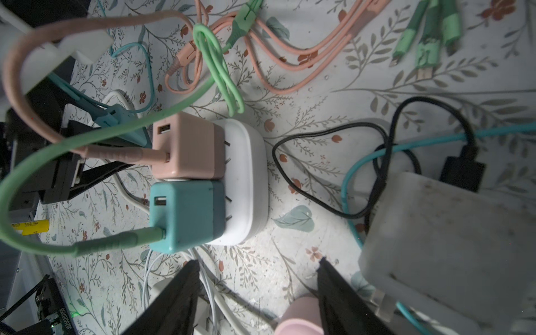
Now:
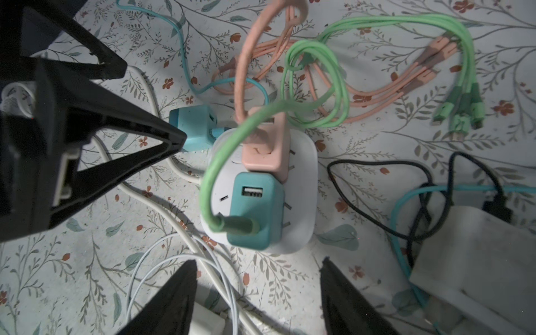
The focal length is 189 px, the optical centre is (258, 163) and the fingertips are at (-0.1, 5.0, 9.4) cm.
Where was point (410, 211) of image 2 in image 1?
[367, 180]
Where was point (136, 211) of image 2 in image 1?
[140, 216]
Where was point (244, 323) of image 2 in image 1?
[218, 304]
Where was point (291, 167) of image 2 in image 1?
[228, 160]
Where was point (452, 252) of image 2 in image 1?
[384, 231]
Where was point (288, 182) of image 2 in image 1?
[227, 176]
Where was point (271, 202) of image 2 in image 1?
[174, 208]
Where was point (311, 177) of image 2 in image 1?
[245, 166]
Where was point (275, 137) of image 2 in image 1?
[170, 144]
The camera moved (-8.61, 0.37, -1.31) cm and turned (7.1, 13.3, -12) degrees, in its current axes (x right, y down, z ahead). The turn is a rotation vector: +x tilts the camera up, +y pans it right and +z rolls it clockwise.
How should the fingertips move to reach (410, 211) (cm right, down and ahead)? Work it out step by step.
In image 1: (367, 180)
Lens distortion: small
With the camera's turn undone = (367, 180) rotated by (-7.1, -13.3, 12) degrees = (309, 218)
Disparity in x = 309 − 410 = -101 px
Pixels from centre = 309 − 258 = 51 px
Depth = (focal length × move right − pixels from centre × move ahead) / disparity = (189 × (-8.61) − 51 × (-1.31)) / (-101) = (-1627.29 − (-66.81)) / (-101) = -1560.48 / (-101) = 15.5 cm
Right of the camera ≈ 12.6 cm
Down from the camera ≈ 3.7 cm
From the fingertips = (right, down, depth) − fingertips = (12.6, 3.7, 15.5) − (-0.1, 5.0, 9.4) = (12.7, -1.3, 6.1) cm
If I closed now, would that point be between the fingertips? no
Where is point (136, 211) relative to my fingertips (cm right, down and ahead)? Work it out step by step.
In image 1: (140, 216)
Lens distortion: small
With the camera's turn undone = (140, 216) rotated by (-7.1, -13.3, 12) degrees = (46, 219)
Disparity in x = 46 − 136 = -90 px
Pixels from centre = 46 − 258 = -212 px
Depth = (focal length × move right − pixels from centre × move ahead) / disparity = (189 × (-8.61) − (-212) × (-1.31)) / (-90) = (-1627.29 − 277.72) / (-90) = -1905.01 / (-90) = 21.2 cm
Right of the camera ≈ -13.7 cm
Down from the camera ≈ 5.1 cm
From the fingertips = (right, down, depth) − fingertips = (-13.7, 5.1, 21.2) − (-0.1, 5.0, 9.4) = (-13.6, 0.1, 11.8) cm
If I closed now, would that point be between the fingertips? no
